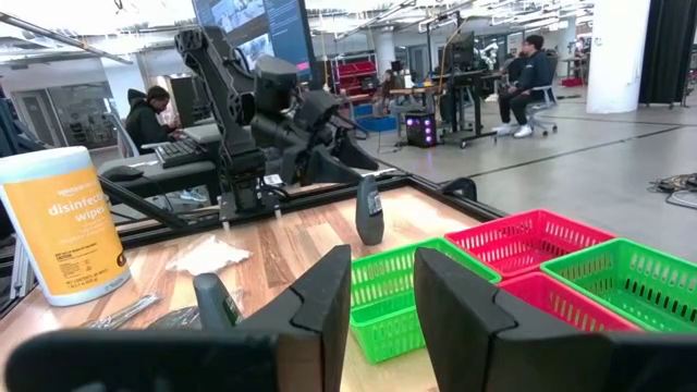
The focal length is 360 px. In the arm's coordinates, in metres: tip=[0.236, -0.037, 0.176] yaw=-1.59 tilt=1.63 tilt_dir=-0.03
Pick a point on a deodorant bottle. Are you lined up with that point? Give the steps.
Deodorant bottle: pixel (368, 206)
Spot straight below the gripper: below the picture
Gap right in the picture ≈ 0.003 m
Gap up in the picture ≈ 0.400 m
Picture right, in the arm's axes = (cos(yaw), sin(yaw)) = (cos(-1.59), sin(-1.59)) = (-0.019, -1.000)
Picture up, in the arm's axes = (-sin(yaw), cos(yaw)) = (1.000, -0.019)
Move = gap right × picture right + gap up × picture up = 0.003 × (-0.019, -1.000) + 0.400 × (1.000, -0.019) = (0.400, -0.011) m
New position = tip + move = (0.236, -0.037) + (0.400, -0.011) = (0.636, -0.048) m
Length of the move = √(0.400² + (-0.011)²) = 0.400 m
Lined up (within 0.02 m)? 0.400 ≥ 0.02, so no
